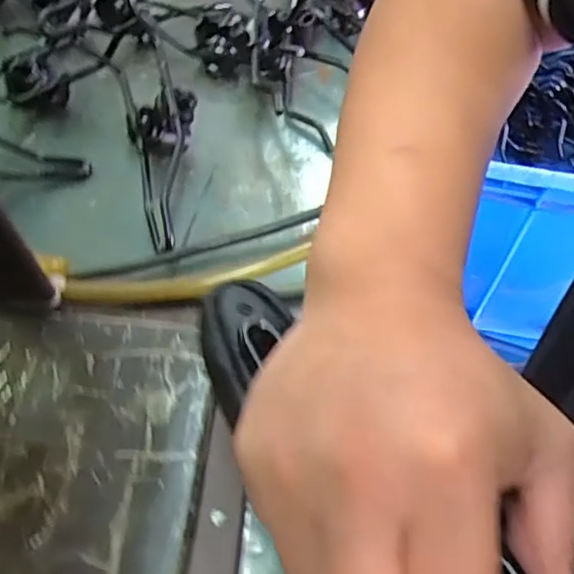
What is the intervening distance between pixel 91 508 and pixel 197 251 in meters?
0.187

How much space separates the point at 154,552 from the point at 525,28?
0.315 metres

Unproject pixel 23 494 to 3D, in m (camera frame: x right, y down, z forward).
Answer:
(-0.146, 0.114, 0.331)

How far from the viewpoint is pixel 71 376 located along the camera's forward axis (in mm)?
367

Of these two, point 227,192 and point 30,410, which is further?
point 227,192

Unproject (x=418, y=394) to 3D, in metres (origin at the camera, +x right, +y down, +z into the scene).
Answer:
(0.039, 0.032, 0.176)

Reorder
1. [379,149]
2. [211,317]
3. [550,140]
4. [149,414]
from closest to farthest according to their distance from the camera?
[379,149] < [211,317] < [149,414] < [550,140]

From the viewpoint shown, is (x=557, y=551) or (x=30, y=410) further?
(x=30, y=410)

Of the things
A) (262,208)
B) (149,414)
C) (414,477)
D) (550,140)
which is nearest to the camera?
(414,477)

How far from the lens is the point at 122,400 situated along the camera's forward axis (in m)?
0.358

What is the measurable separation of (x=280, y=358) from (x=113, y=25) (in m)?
0.437

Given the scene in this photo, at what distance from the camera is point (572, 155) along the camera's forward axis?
0.823 m

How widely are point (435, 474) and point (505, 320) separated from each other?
60.8 cm

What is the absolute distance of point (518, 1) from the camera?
262 mm

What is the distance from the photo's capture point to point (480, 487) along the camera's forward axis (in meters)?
0.158

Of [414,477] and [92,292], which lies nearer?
[414,477]

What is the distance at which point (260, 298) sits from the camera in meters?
0.285

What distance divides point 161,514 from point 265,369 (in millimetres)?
157

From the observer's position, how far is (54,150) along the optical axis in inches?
19.29

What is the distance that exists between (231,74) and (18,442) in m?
0.357

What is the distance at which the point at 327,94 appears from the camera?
521 mm

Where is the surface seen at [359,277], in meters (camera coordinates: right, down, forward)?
(0.026, -0.004, 0.219)

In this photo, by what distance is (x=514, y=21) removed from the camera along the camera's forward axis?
0.262 meters
